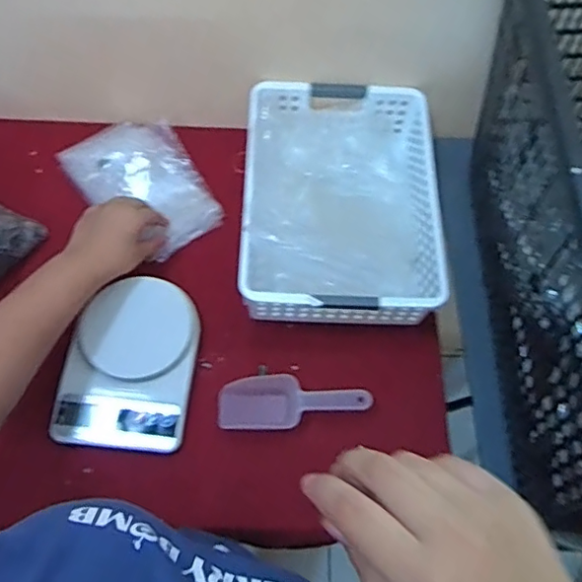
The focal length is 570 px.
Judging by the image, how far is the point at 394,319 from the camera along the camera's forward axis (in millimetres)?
623

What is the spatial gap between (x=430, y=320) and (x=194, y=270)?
0.277m

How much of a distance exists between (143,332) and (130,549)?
299 mm

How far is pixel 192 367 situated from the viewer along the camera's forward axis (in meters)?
0.597

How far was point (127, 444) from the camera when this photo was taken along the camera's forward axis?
56.8 cm

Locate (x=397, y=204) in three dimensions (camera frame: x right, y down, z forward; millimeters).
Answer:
(128, -104, 689)

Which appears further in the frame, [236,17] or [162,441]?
[236,17]

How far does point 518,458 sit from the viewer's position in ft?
1.751

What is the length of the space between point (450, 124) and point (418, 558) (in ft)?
2.121

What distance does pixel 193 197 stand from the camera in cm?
68.2

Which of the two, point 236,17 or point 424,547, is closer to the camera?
point 424,547

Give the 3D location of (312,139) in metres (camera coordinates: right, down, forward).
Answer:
(0.025, -0.182, 0.685)

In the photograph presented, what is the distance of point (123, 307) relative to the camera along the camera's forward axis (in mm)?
598

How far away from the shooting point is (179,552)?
13.57 inches

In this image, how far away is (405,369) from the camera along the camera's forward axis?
607 millimetres

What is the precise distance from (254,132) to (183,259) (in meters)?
0.167

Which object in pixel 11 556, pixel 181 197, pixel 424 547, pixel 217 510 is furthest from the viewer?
pixel 181 197

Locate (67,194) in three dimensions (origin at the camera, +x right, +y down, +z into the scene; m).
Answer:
(-0.286, -0.123, 0.729)

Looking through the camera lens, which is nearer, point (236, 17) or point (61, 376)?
point (61, 376)

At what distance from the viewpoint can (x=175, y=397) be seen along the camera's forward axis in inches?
22.77

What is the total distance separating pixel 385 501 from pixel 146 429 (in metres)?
0.385

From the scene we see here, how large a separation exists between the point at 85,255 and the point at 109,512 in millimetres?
286

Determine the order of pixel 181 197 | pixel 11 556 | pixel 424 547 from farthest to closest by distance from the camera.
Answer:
1. pixel 181 197
2. pixel 11 556
3. pixel 424 547
